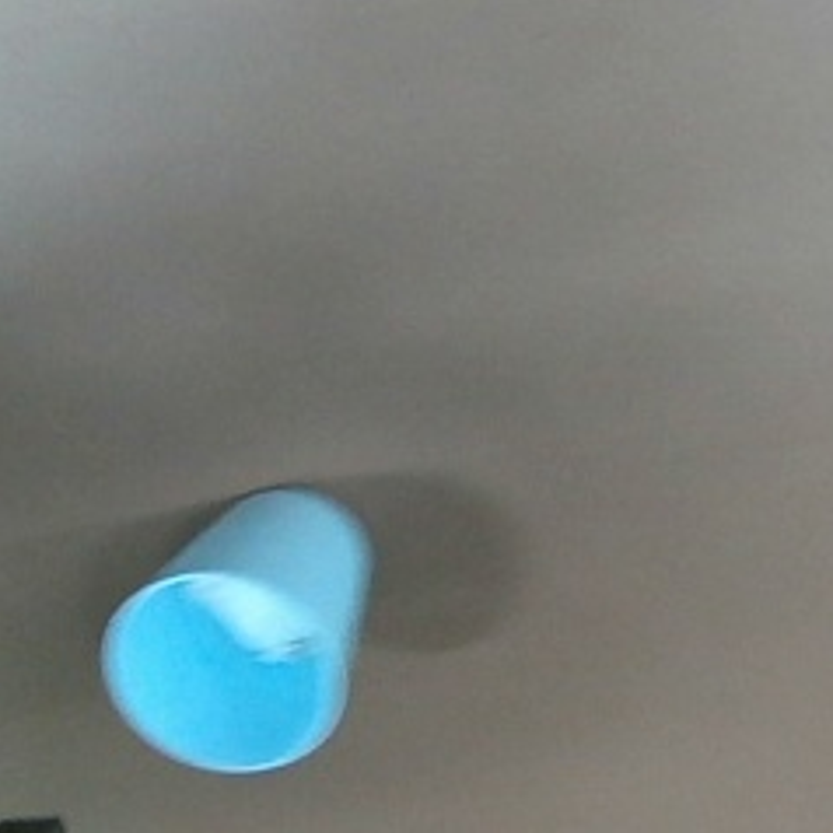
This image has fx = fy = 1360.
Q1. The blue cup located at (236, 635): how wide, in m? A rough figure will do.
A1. Maybe 0.10 meters.

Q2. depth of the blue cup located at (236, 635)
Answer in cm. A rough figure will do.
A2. Looks like 49 centimeters.

